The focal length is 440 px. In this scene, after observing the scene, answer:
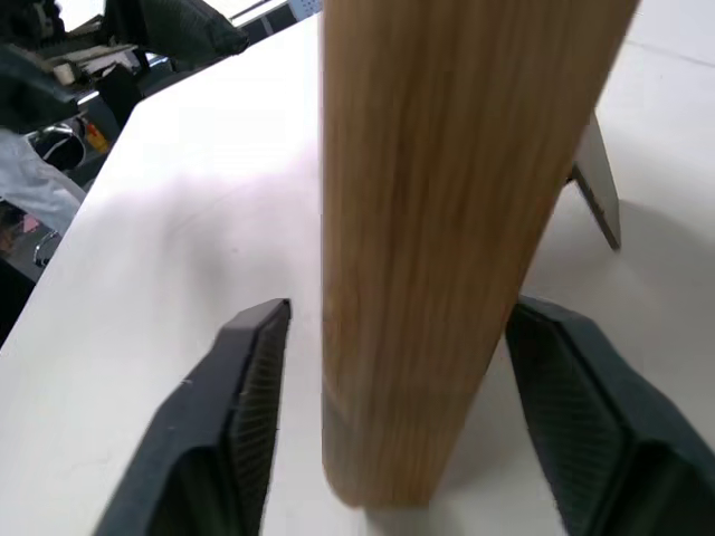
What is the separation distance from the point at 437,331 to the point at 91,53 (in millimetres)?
184

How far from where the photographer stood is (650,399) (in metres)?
0.062

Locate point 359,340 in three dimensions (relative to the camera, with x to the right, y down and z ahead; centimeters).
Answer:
(0.1, 1.3, 7.9)

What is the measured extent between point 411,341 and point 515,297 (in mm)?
19

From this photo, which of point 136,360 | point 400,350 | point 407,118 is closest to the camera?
point 407,118

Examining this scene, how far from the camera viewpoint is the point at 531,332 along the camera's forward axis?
0.083 metres

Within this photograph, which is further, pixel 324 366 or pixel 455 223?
pixel 324 366

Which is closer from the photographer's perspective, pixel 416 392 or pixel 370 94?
pixel 370 94

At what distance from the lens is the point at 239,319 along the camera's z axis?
0.286ft

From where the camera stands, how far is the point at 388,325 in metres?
0.075

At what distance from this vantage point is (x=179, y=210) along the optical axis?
0.304 m

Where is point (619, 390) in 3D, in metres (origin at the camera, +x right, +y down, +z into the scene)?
(0.038, 0.018, 0.063)

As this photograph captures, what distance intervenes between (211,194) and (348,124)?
10.24 inches

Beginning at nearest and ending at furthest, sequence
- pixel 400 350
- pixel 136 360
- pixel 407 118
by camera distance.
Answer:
pixel 407 118, pixel 400 350, pixel 136 360

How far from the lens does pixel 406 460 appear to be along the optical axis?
0.333 feet

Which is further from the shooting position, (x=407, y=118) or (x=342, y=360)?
(x=342, y=360)

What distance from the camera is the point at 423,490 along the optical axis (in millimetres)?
107

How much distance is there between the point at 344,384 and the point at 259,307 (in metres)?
0.025

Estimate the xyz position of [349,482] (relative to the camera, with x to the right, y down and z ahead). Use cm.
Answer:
(-0.1, 5.3, 10.7)

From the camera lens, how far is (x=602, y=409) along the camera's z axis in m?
0.062

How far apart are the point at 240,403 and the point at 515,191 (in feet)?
0.167

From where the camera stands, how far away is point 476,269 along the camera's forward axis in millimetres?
68
